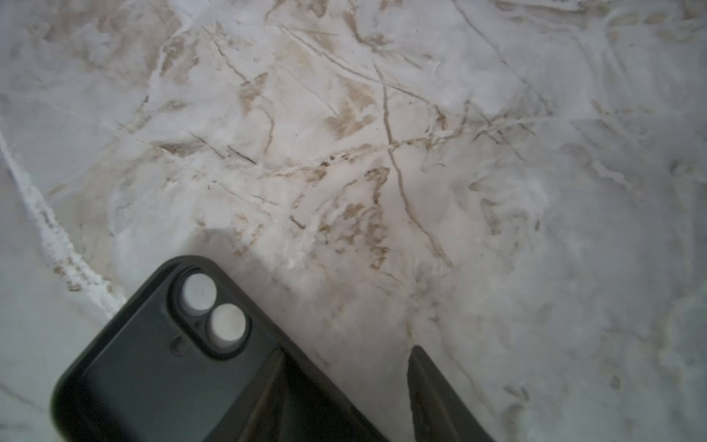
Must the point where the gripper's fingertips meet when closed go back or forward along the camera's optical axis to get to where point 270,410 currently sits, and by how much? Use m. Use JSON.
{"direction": "back", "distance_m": 0.017}

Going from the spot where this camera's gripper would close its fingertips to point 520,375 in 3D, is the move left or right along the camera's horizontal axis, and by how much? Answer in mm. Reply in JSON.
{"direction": "right", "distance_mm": 70}

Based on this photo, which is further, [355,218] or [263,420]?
[355,218]

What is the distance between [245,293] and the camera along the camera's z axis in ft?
0.351

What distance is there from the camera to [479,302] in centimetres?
10.6

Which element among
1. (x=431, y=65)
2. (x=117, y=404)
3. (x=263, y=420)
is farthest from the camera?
(x=431, y=65)

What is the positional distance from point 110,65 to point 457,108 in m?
0.179

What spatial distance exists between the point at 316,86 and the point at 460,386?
0.142m

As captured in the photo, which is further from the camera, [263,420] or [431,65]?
[431,65]

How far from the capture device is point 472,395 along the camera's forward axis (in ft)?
0.325

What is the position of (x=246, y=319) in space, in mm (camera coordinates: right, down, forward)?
(-43, 39, 104)

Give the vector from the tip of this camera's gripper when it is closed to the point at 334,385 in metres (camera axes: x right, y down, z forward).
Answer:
(-0.005, 0.012, 0.006)

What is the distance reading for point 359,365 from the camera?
0.333 feet

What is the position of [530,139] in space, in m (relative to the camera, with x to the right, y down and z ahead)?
(0.087, -0.036, 0.119)

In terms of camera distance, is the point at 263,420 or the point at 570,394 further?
the point at 570,394

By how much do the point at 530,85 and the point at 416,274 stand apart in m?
0.107

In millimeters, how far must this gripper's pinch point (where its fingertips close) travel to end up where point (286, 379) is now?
24

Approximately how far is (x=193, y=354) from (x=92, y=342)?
4.2cm

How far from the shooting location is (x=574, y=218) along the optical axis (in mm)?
112

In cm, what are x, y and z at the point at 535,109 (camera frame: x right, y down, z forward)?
(9.2, -5.0, 12.2)

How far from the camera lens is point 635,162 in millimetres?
117

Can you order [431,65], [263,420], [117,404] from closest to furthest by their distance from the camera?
[263,420] → [117,404] → [431,65]

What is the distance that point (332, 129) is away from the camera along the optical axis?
12.1 centimetres

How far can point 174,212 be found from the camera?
11.4 centimetres

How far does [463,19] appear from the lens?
0.433 ft

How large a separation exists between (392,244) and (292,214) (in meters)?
0.047

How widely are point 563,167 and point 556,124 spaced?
21mm
